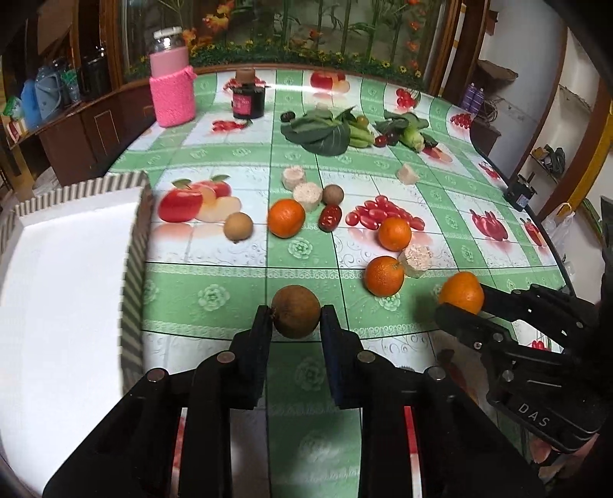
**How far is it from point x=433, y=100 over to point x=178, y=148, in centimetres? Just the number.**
58.5

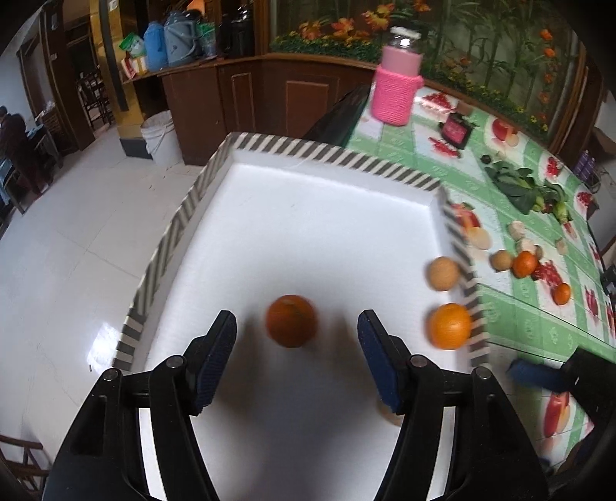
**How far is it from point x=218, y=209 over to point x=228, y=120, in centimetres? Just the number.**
126.3

